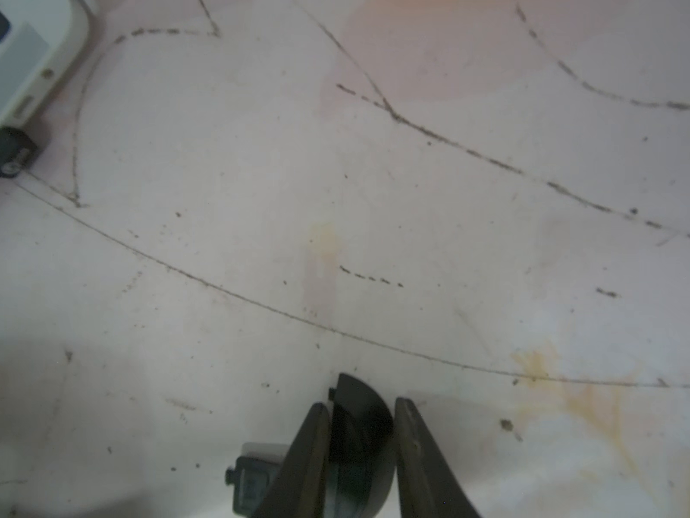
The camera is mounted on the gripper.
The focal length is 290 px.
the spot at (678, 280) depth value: 8.7 centimeters.
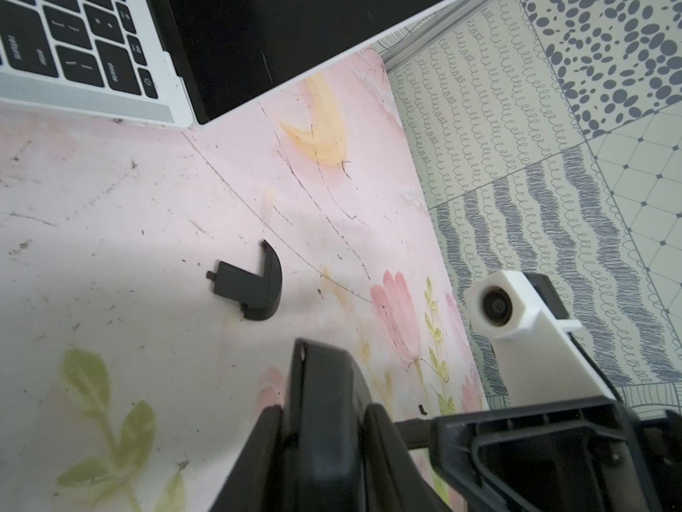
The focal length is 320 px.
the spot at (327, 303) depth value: 26.6 centimeters.
